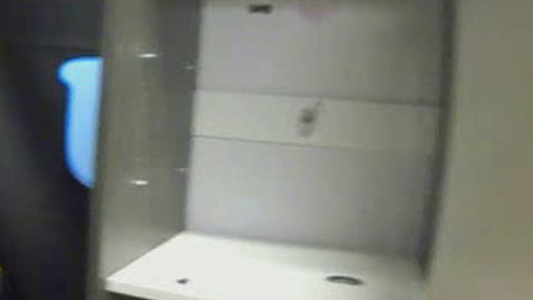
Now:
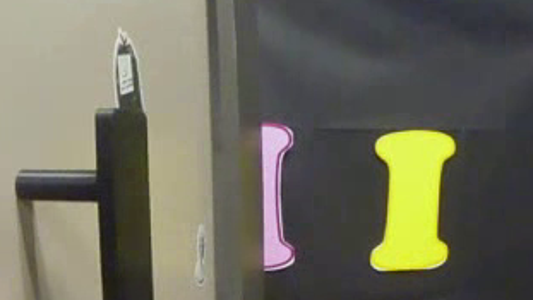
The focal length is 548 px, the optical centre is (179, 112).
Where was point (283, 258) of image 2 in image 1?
hidden
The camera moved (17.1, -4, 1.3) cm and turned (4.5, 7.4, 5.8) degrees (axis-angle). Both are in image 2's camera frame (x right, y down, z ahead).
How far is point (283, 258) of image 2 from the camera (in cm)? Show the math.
Same point in image 1: hidden, so can't triangulate
Depth by eye ≈ 97.9 cm
